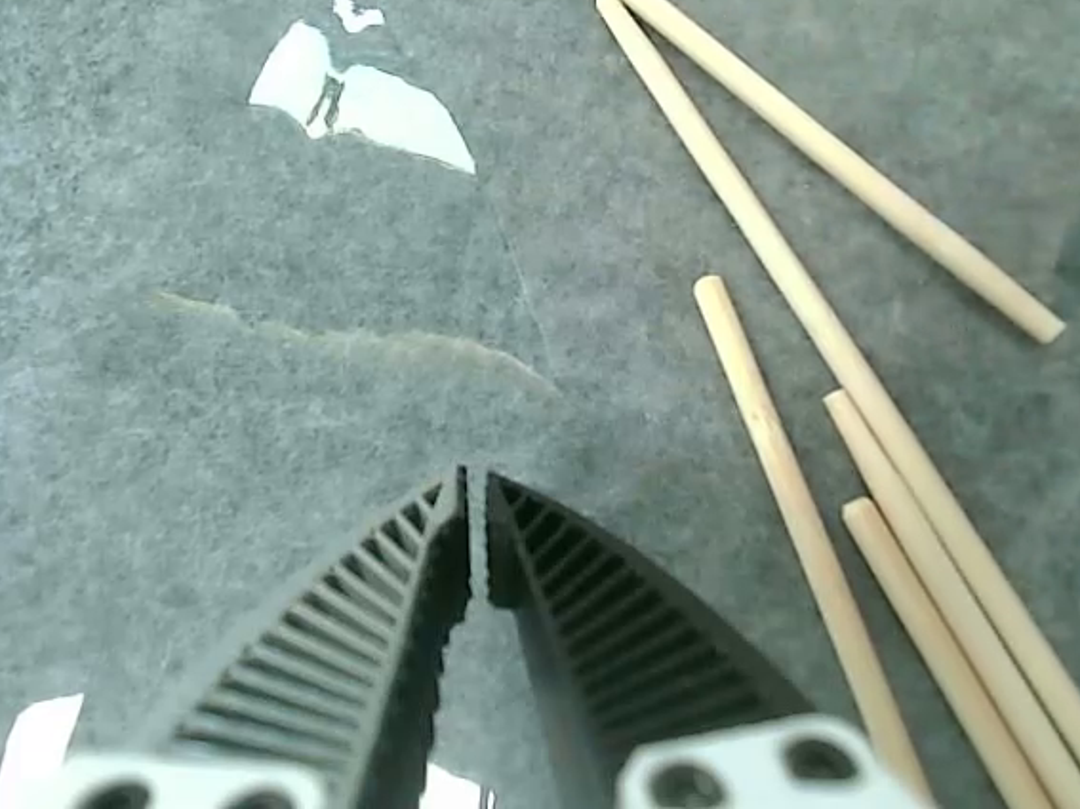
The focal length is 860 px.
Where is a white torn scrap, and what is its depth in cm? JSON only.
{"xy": [391, 113], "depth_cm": 17.2}
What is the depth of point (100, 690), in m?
0.15
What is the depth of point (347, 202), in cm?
16.7
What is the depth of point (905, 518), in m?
0.14
